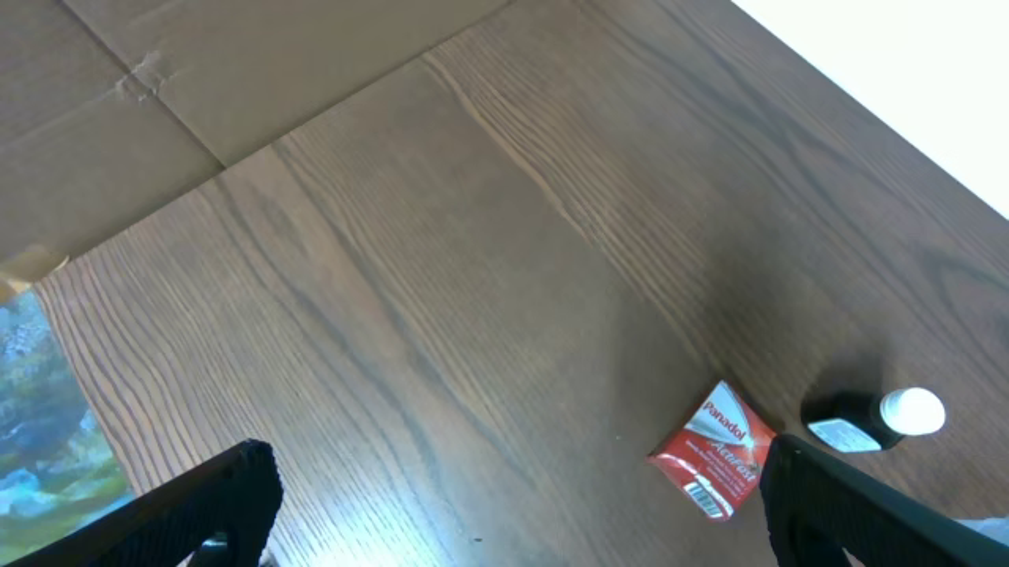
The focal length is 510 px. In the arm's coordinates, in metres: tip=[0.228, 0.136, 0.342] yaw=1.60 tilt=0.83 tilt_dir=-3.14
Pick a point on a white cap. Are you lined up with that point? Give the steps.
White cap: at (912, 410)
Where the gripper would land if it went straight down: (494, 479)
Offset right in the image ≈ 0.277 m
Offset up in the image ≈ 0.044 m
Image right, in the arm's axes = (cos(yaw), sin(yaw)) = (cos(1.60), sin(1.60)) = (-0.029, 1.000)
Image up, in the arm's axes = (-sin(yaw), cos(yaw)) = (-1.000, -0.029)
Move = offset right · image right + offset up · image up = 0.277 · (-0.029, 1.000) + 0.044 · (-1.000, -0.029) = (-0.052, 0.276) m
Target = tip + move = (0.228, 0.136) + (-0.052, 0.276) = (0.176, 0.412) m
Length of the move = √((-0.052)² + 0.276²) = 0.281 m
Lined up (within 0.02 m)? 0.281 ≥ 0.02, so no
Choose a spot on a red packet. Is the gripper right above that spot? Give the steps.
Red packet: at (713, 457)
Where the gripper would land if it went straight down: (494, 479)
Offset right in the image ≈ 0.171 m
Offset up in the image ≈ 0.017 m
Image right, in the arm's axes = (cos(yaw), sin(yaw)) = (cos(1.60), sin(1.60)) = (-0.029, 1.000)
Image up, in the arm's axes = (-sin(yaw), cos(yaw)) = (-1.000, -0.029)
Move = offset right · image right + offset up · image up = 0.171 · (-0.029, 1.000) + 0.017 · (-1.000, -0.029) = (-0.022, 0.171) m
Target = tip + move = (0.228, 0.136) + (-0.022, 0.171) = (0.206, 0.307) m
Length of the move = √((-0.022)² + 0.171²) = 0.172 m
Lined up (within 0.02 m)? 0.172 ≥ 0.02, so no
